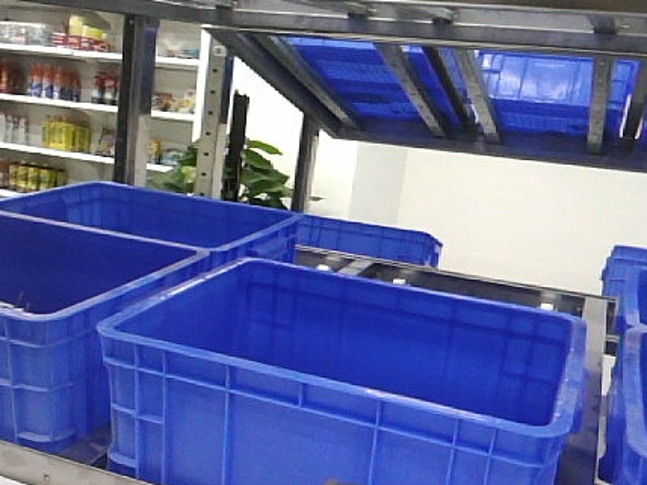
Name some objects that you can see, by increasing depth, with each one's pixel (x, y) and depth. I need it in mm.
1. blue plastic crate: [356, 71], 1978 mm
2. blue plastic crate: [383, 242], 2200 mm

